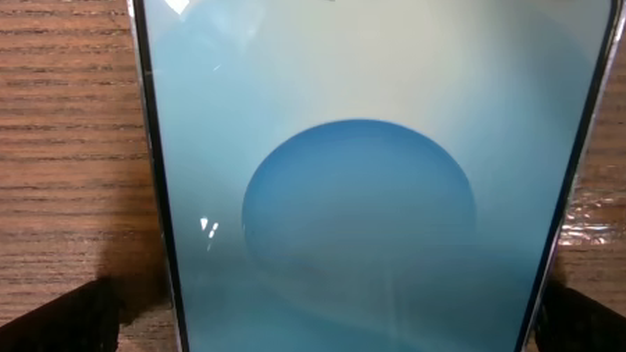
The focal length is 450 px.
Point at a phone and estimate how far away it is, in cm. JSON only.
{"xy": [373, 68], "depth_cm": 6.8}
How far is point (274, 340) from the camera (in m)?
0.090
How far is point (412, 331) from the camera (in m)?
0.089
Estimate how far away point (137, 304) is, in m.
0.098
